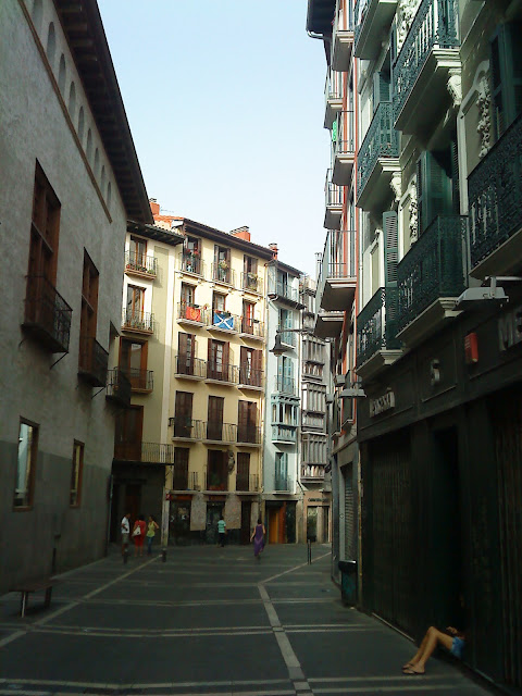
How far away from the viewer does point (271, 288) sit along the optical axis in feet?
178

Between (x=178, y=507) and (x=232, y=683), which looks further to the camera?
(x=178, y=507)

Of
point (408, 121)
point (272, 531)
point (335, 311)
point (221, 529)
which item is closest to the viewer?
point (408, 121)

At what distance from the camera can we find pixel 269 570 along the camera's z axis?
2712 centimetres

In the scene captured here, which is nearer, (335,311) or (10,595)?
(10,595)

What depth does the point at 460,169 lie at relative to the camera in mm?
10109

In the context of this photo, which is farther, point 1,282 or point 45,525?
point 45,525

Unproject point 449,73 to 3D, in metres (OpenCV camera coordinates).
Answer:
(2.46, -3.58, 9.94)

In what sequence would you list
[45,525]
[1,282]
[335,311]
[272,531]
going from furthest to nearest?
[272,531]
[335,311]
[45,525]
[1,282]

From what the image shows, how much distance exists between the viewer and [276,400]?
5244cm

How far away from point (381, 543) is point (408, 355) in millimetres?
4148

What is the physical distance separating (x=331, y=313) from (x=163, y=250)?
85.9 ft

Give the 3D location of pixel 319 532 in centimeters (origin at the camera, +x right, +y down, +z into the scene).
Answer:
(416, 1319, 5462)

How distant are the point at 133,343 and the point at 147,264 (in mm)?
4910

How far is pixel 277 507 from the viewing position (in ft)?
172

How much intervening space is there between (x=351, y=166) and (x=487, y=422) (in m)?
12.6

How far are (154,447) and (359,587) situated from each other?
30314 mm

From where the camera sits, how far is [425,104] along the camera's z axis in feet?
35.7

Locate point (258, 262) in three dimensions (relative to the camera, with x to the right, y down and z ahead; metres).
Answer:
(-0.19, -6.04, 54.00)

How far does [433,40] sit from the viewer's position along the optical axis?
10.2 metres

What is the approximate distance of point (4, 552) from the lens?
15.2 meters

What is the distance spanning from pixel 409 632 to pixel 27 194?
11522 millimetres

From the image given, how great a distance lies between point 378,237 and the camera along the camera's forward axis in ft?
50.5
